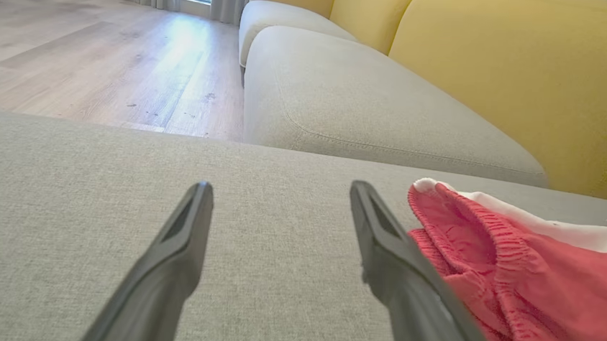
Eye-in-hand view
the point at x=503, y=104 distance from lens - 0.91 m.
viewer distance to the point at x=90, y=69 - 1.45 m.
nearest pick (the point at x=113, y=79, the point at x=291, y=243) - The point at x=291, y=243.
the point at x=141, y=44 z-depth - 1.96 m.
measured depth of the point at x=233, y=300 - 0.19 m.
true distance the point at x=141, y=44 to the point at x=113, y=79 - 0.66 m.
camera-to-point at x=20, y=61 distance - 1.34 m.
